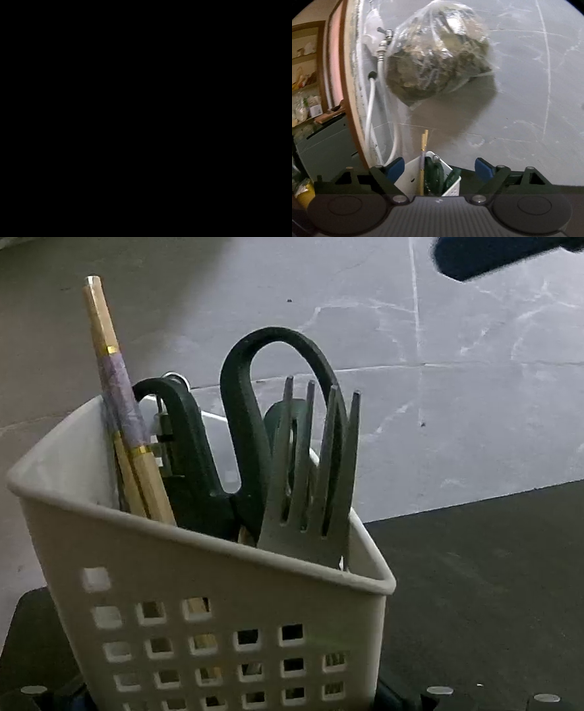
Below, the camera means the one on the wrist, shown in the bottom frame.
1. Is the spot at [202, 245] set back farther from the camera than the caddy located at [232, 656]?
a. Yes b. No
a
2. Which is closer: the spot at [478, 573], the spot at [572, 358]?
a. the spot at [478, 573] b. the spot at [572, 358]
a
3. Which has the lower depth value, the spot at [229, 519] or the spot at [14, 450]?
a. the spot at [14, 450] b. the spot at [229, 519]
b
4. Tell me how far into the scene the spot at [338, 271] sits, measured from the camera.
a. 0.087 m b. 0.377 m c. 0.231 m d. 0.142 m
b
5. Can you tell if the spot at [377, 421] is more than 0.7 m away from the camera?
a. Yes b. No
b
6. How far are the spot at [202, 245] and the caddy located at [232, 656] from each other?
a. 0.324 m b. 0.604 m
a
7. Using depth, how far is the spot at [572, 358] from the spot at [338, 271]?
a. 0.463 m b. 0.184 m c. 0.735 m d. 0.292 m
d
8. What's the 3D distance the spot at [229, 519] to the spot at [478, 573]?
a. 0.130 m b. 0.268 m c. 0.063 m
b
